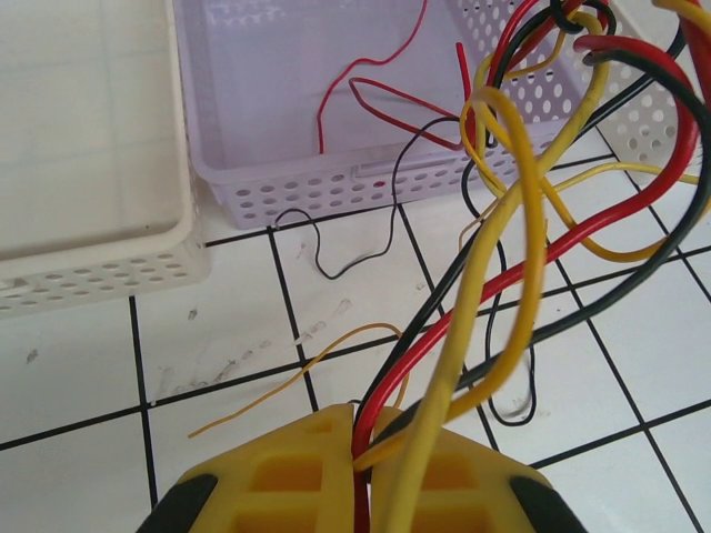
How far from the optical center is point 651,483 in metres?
0.266

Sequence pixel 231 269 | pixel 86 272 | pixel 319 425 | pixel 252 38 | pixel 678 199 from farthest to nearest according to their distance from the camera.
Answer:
pixel 252 38 > pixel 678 199 > pixel 231 269 > pixel 86 272 > pixel 319 425

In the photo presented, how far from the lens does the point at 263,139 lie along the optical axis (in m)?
0.349

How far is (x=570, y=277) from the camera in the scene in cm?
32.0

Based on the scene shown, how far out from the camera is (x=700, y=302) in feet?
1.046

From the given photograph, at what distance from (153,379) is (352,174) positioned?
17.7 centimetres

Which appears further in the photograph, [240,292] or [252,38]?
[252,38]

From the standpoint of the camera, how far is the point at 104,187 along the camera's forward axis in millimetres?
321

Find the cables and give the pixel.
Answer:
[487, 238]

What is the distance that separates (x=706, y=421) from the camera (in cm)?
28.4

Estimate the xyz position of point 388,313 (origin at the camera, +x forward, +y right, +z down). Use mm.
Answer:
(299, 24, 30)

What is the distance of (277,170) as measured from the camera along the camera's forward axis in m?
0.245

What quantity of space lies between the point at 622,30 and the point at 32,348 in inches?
18.43

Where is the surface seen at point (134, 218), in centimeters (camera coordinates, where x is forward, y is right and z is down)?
(31.3, -15.6, -3.6)

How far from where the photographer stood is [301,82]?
37.7 centimetres

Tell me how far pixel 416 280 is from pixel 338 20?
269 mm

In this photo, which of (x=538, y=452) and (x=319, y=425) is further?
(x=538, y=452)

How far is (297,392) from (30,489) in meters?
0.155
